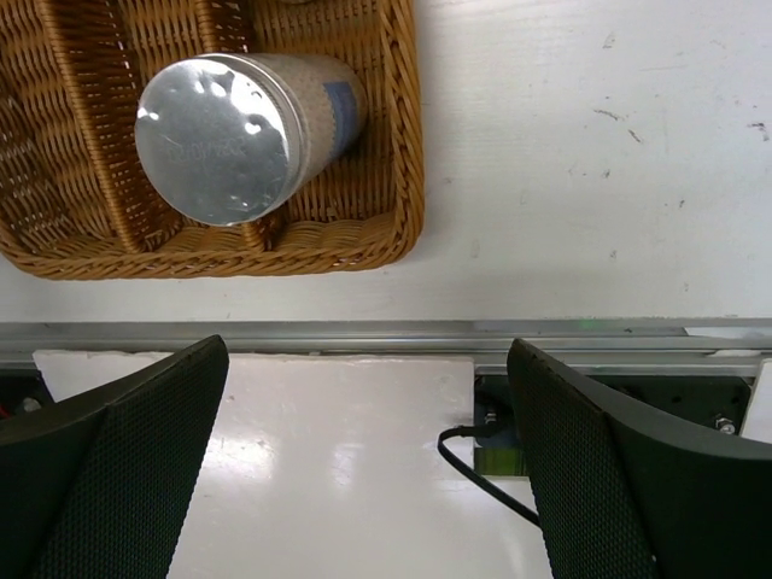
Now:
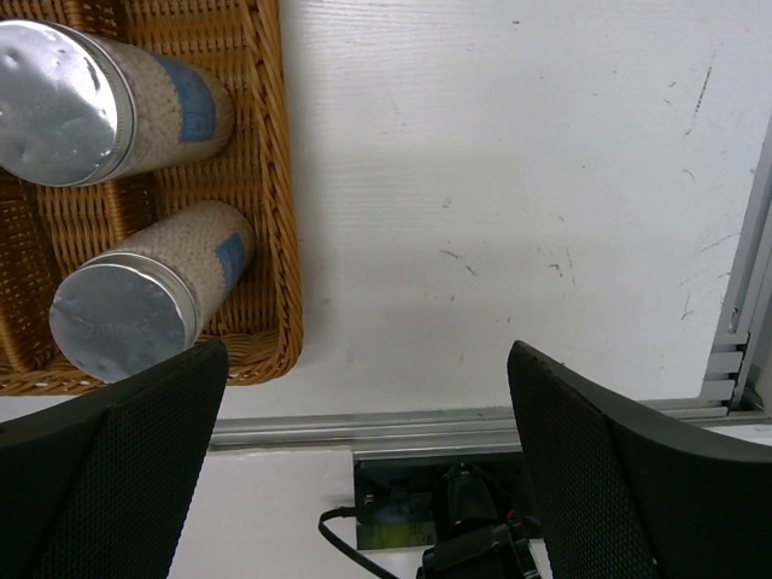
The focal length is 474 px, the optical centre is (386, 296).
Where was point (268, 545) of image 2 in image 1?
[378, 460]
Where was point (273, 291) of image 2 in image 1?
[388, 166]
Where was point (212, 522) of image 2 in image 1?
[322, 431]
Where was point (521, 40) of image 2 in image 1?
out of view
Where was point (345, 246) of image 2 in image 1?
[474, 110]
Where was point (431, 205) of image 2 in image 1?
[587, 47]
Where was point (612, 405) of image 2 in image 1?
on the gripper
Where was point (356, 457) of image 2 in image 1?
[477, 371]
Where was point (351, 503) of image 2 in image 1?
[470, 422]
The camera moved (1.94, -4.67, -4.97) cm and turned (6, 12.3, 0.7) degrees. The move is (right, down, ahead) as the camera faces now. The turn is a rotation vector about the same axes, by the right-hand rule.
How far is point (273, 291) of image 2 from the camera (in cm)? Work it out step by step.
Match in image 1: (388, 166)
Lens distortion: small
With the camera's turn undone = (388, 166) rotated by (-6, -12.3, -0.7) degrees = (285, 217)
Parallax in y = 217 - 291 = -74 px
Pixels from centre = 217 - 296 = -79 px
Depth = (focal length * move down - pixels from centre * move ahead) / parallax = (474 * (-4.67) - (-79) * (-4.97)) / (-74) = (-2213.58 - 392.63) / (-74) = -2606.21 / (-74) = 35.2 cm
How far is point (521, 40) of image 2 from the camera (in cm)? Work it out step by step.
Match in image 1: out of view, so can't triangulate
Depth ≈ 31.0 cm
